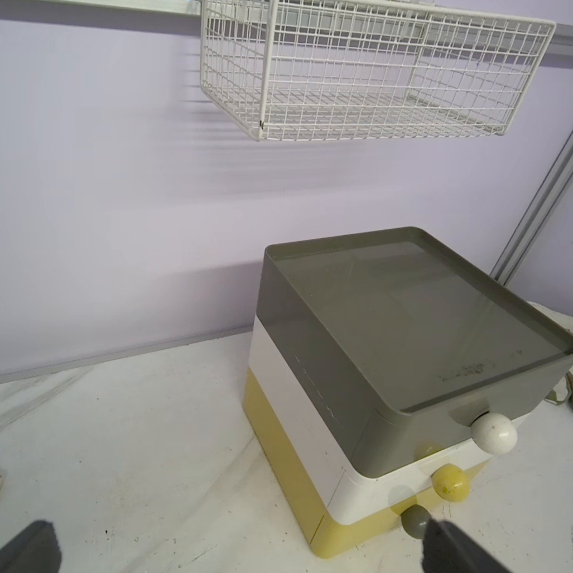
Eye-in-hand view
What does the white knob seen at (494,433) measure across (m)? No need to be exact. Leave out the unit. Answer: 0.03
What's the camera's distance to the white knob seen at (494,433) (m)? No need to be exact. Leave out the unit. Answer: 0.27
